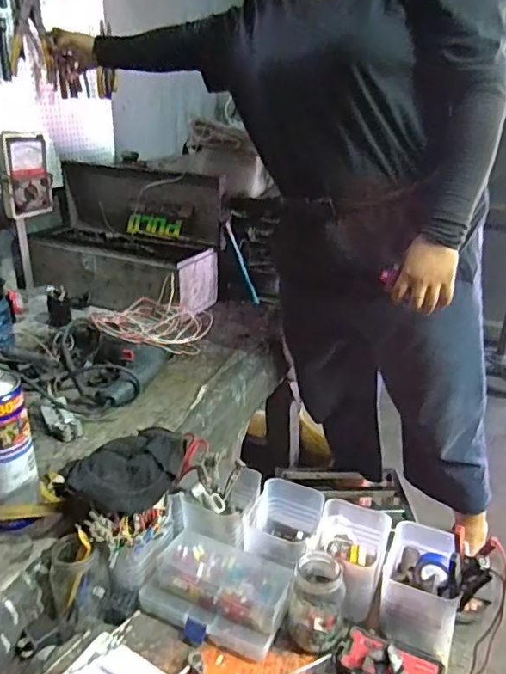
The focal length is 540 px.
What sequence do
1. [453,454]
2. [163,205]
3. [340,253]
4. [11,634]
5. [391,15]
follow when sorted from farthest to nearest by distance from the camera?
[163,205]
[453,454]
[340,253]
[391,15]
[11,634]

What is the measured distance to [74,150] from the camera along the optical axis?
1.520 m

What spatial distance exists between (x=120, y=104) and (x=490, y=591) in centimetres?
167.7

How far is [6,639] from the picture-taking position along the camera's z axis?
0.603 metres

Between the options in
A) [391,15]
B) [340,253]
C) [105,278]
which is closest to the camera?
[391,15]

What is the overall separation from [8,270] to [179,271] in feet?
1.672

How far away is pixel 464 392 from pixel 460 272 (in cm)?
23.5

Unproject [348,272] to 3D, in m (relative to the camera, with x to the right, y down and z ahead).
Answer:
(0.172, -0.118, 0.982)

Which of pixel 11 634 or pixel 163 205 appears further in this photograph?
pixel 163 205

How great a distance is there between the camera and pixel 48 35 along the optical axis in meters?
1.288

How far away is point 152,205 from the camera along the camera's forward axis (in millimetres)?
1453

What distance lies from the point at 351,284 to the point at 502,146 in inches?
54.48

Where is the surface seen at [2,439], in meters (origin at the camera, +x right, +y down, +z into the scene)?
(-0.292, 0.120, 0.634)

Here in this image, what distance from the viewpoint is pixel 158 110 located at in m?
1.888

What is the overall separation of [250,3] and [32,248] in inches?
29.23

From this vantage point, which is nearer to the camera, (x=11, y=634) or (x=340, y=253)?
(x=11, y=634)

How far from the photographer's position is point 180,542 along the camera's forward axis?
0.705m

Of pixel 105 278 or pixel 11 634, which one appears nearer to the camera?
pixel 11 634

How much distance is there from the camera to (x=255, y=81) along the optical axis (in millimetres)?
979

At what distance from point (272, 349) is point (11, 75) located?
0.886 m

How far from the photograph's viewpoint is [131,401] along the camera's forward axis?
0.957 meters

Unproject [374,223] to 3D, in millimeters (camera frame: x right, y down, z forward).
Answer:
(207, -192, 921)

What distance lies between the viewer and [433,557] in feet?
2.239
